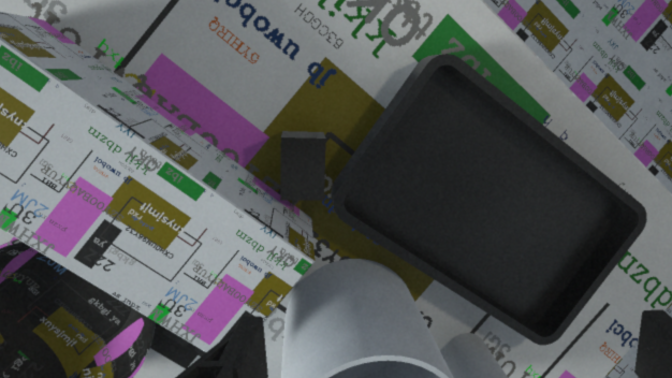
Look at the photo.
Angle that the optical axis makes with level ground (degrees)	75°
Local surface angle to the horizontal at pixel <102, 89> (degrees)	90°
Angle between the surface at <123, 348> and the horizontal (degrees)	45°
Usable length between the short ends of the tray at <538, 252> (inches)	7.6 inches
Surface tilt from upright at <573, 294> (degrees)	0°
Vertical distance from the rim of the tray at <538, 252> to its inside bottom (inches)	0.7 inches
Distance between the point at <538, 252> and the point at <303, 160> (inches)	7.6 inches
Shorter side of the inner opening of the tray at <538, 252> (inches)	4.5 inches
